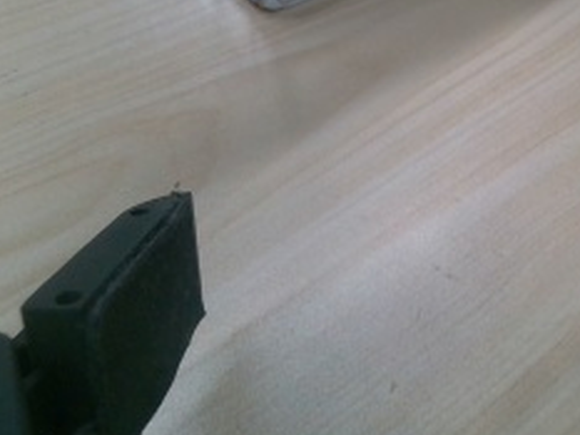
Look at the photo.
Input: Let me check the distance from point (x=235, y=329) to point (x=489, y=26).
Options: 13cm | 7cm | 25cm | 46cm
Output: 13cm
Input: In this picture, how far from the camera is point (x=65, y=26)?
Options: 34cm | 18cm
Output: 18cm
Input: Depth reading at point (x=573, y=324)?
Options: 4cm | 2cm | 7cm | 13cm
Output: 13cm
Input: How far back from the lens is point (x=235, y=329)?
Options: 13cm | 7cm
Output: 13cm
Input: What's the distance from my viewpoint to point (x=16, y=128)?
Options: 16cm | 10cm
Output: 16cm
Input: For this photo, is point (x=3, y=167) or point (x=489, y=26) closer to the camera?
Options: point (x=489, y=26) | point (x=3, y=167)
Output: point (x=3, y=167)
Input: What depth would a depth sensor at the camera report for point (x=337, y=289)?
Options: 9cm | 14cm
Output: 14cm
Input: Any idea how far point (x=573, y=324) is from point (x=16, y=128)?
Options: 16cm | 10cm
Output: 16cm
